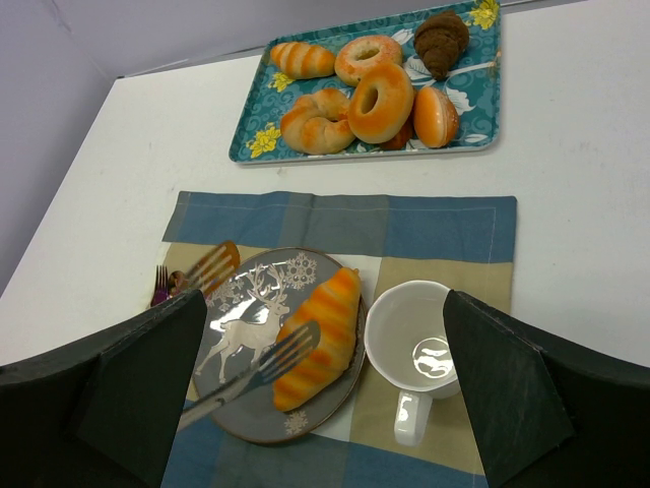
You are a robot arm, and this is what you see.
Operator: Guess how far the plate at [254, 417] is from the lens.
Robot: 412 millimeters
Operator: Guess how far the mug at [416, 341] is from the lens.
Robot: 356 millimeters
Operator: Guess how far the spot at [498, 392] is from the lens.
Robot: 102 millimeters
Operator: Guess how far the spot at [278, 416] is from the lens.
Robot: 405 millimeters
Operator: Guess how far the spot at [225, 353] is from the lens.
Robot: 460 millimeters
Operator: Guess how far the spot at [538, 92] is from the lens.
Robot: 479 millimeters
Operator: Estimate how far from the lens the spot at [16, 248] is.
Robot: 724 millimeters
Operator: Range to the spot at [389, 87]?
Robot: 471 millimeters
